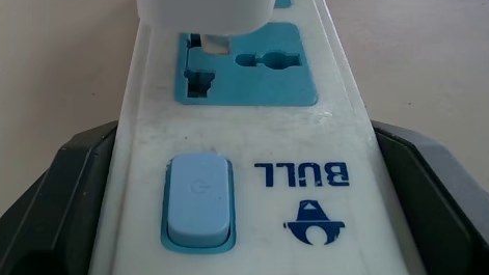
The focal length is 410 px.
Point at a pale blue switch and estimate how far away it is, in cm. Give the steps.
Pixel: (200, 196)
Endpoints: (199, 153), (199, 247)
Span in the image = 247 − 153 = 94 px
Actual span ≈ 1.8 cm
Distance = focal length × actual span ÷ span in the image = 410 × 1.8 ÷ 94 = 7.9 cm
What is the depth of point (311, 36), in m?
0.112
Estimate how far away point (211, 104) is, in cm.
9.3
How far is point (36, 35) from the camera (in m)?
0.164
